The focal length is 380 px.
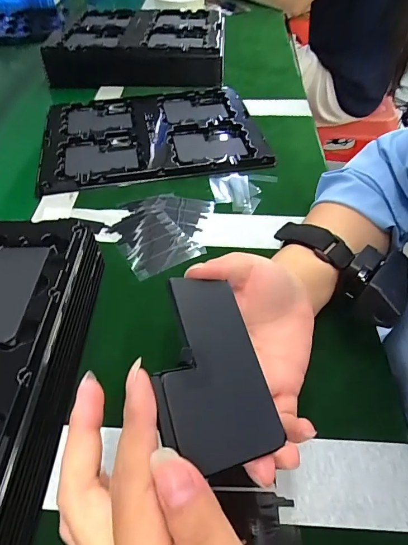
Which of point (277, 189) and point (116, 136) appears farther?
point (116, 136)

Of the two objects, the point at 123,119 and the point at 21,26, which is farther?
the point at 21,26

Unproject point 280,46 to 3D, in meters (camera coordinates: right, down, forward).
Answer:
(0.157, -0.460, 0.775)

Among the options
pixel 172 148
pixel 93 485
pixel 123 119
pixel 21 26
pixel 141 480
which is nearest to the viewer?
pixel 141 480

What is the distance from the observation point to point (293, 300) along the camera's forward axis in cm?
26.1

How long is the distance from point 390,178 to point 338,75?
905 millimetres

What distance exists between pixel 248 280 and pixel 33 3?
101.4cm

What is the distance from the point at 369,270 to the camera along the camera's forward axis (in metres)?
0.277

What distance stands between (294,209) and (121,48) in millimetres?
408

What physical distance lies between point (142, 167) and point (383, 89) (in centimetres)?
98.3

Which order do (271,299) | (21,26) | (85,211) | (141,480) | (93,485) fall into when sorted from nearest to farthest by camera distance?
(141,480) → (93,485) → (271,299) → (85,211) → (21,26)

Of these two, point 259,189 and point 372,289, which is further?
point 259,189

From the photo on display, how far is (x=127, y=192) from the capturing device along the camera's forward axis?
1.454 ft

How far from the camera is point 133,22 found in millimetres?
667

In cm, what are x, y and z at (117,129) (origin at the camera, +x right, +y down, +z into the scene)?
(-11.9, -19.7, 52.5)

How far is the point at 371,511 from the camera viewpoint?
234 mm

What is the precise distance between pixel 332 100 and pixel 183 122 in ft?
2.518

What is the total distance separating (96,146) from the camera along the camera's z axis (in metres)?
0.507

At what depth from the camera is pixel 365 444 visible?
25.8 centimetres

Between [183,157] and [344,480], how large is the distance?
382mm

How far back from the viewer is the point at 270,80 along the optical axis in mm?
656

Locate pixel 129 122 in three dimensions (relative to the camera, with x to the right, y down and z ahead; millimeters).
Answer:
(-107, -218, 551)

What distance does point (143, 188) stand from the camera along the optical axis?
450 millimetres
